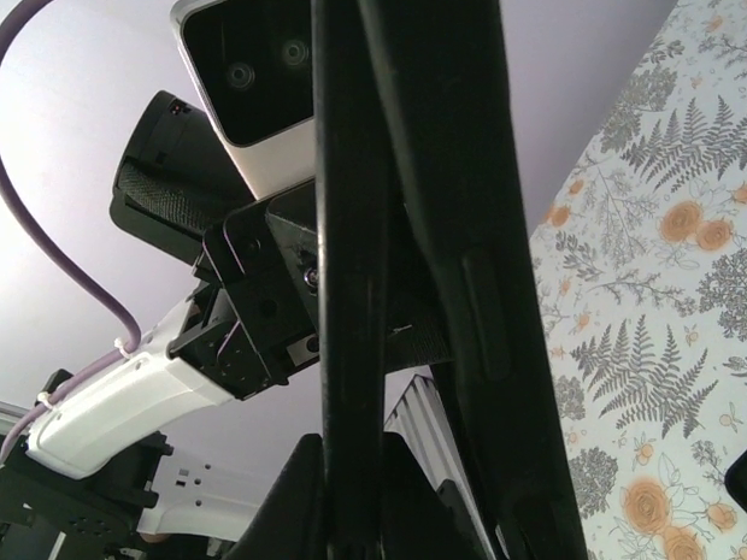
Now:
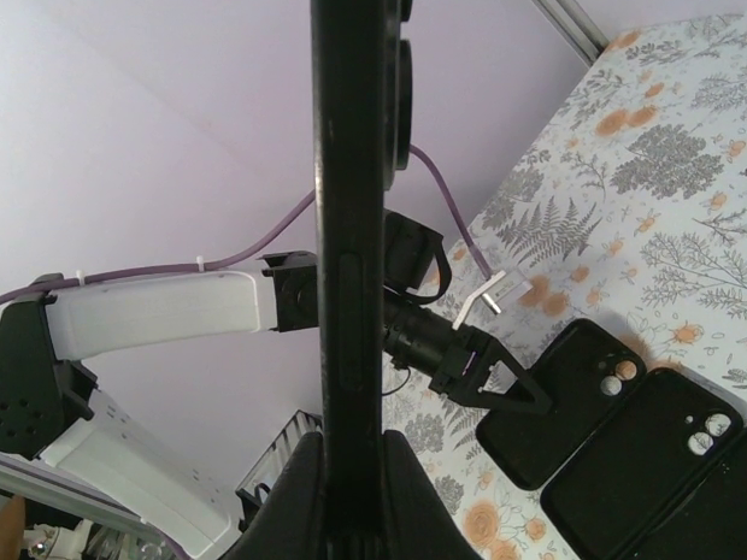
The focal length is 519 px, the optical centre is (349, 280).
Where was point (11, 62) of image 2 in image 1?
[75, 68]
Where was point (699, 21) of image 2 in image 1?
out of view
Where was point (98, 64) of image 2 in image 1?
[155, 51]
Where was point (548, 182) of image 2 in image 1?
[685, 81]
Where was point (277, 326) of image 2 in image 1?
moved
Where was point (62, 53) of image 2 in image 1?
[119, 48]
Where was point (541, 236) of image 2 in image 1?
[683, 151]
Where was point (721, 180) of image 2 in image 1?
out of view
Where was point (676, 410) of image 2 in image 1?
out of view
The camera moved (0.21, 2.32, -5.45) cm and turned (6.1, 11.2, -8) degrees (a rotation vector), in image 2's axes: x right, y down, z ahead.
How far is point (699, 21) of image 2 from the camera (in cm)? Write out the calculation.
Match in image 1: out of view, so can't triangulate
Depth ≈ 60.1 cm
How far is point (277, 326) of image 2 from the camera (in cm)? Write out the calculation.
Match in image 1: it moved, so can't triangulate
Depth ≈ 45.1 cm
